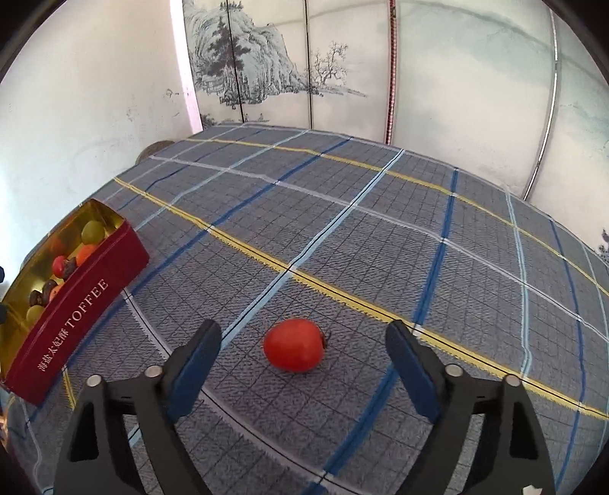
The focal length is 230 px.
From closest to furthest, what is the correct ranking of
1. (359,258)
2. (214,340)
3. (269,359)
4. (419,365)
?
(419,365) < (214,340) < (269,359) < (359,258)

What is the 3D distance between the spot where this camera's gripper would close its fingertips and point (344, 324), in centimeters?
3.3

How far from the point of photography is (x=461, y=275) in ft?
0.555

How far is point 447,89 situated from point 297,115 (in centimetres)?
75.0

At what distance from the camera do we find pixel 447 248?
0.193 m

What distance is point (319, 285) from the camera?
0.172 metres

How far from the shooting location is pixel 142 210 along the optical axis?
0.272 metres

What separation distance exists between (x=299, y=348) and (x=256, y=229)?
0.137 meters

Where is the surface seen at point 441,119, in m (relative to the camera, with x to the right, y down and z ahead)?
(0.402, -0.412, 0.502)

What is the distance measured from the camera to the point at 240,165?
332 mm

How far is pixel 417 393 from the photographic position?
6.9 centimetres

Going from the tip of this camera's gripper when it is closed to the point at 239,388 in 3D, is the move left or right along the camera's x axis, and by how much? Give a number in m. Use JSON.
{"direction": "left", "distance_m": 0.039}

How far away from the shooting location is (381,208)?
0.238 meters

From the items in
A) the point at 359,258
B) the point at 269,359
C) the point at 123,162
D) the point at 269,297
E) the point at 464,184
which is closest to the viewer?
the point at 269,359

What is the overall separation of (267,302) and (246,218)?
0.108 meters

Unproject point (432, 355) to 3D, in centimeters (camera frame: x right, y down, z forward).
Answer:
(5.0, 3.7, 7.5)

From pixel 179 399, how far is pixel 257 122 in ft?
4.614

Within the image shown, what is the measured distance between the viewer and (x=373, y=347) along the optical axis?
0.447ft

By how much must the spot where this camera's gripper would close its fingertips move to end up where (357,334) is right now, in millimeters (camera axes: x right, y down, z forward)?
(34, 11, 14)

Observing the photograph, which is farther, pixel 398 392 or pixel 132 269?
pixel 132 269

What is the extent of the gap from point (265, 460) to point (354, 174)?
311mm

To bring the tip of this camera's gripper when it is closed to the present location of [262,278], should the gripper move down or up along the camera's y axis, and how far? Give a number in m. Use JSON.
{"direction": "up", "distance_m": 0.023}

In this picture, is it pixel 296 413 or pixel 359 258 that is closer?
pixel 296 413

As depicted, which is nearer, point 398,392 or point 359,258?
point 398,392

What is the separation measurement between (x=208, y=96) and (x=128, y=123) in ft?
1.939

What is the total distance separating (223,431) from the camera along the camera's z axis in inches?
4.02

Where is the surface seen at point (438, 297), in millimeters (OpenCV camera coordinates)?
(104, 28, 157)
